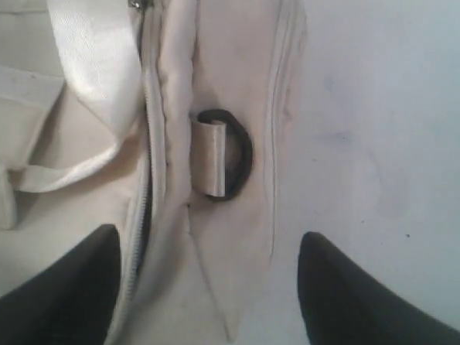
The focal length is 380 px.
Input: If the gripper moves 15 centimeters in the direction it points, is it still short of the bag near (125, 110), or not?
Output: No.
Input: In the gripper's frame of reference, is the bag up or down from the jaws' axis, and how much (cm)?
Output: 2.4 centimeters up.
Input: Side of the bag with respect to the end effector: left or right?
Output: Left.
